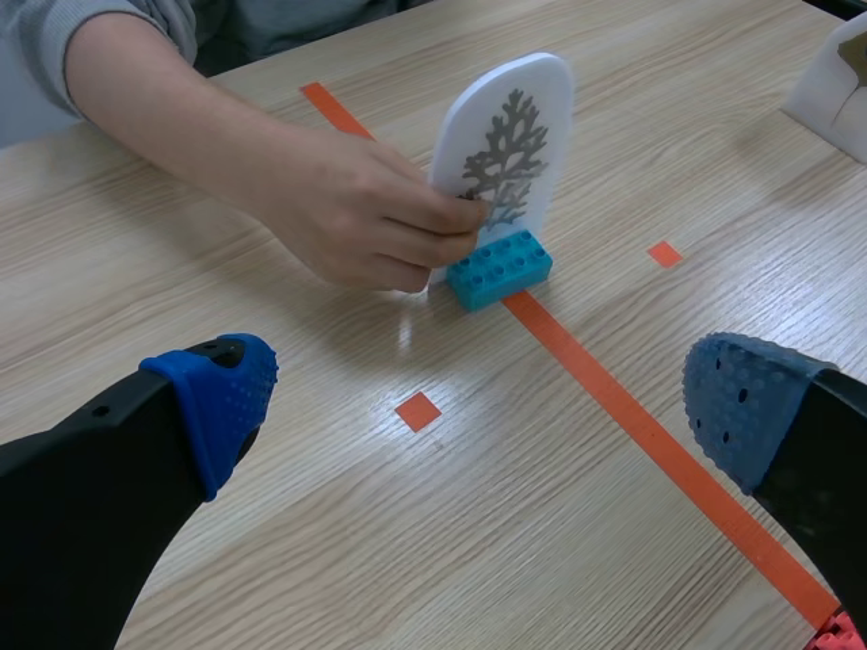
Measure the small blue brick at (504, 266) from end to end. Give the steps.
Actual size ≈ 6.5 cm
Edge pixels: (454, 289), (543, 249)
Apparent size = √((543 − 454)² + (289 − 249)²) = 98 px
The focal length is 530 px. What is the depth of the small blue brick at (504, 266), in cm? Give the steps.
Distance from the camera = focal length × actual size / apparent size = 530 × 6.5 / 98 = 35.2 cm
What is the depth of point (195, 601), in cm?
25.8
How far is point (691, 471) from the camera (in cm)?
29.9
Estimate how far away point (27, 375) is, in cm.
32.2
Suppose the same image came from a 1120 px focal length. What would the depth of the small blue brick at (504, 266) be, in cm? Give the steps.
Distance from the camera = focal length × actual size / apparent size = 1120 × 6.5 / 98 = 74.3 cm
